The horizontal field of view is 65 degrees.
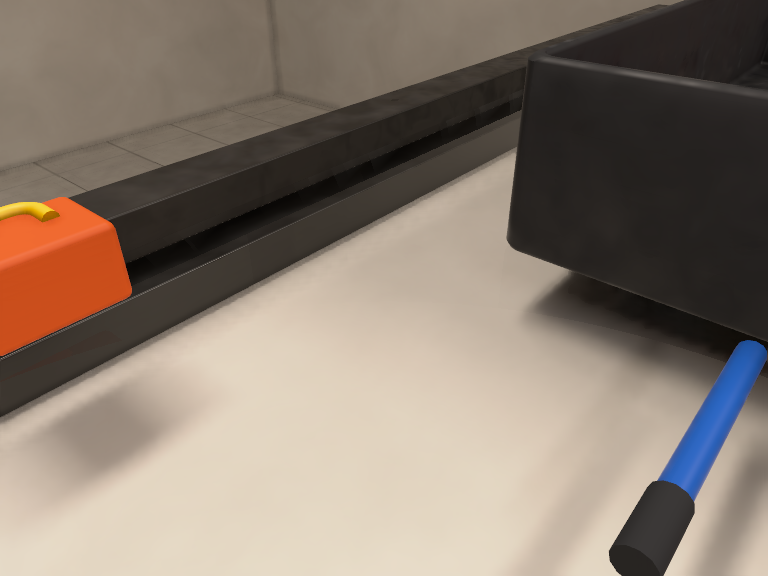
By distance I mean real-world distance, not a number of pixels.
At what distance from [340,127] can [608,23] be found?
0.720 metres

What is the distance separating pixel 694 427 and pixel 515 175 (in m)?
0.210

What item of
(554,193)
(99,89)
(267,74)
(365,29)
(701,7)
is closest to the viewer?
(554,193)

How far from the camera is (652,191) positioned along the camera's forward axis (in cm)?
36.5

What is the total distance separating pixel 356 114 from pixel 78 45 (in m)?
3.049

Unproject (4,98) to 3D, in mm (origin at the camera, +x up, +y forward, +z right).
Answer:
(907, 2903, -1816)

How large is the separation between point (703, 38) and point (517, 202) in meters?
0.374

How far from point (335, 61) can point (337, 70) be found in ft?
0.173

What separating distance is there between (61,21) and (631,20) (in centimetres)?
324.9

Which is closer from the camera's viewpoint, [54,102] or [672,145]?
[672,145]

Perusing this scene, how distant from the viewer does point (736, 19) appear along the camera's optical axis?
0.710 m

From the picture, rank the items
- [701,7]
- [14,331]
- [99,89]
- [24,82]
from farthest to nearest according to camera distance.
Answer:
[99,89], [24,82], [701,7], [14,331]

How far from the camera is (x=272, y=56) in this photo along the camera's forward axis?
13.131ft

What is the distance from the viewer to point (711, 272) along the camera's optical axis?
0.362 m

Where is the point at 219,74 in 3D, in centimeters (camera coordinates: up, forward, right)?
(131.9, 374.7, -101.6)

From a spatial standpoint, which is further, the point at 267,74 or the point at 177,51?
the point at 267,74

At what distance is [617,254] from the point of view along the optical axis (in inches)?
15.66

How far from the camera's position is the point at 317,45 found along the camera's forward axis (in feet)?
12.229

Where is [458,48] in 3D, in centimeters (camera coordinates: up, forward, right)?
(122.2, 309.5, 38.0)

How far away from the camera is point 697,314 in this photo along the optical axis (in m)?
0.380

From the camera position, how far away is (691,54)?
2.048 feet

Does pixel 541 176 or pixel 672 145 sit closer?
pixel 672 145

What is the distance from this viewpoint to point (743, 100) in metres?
0.314
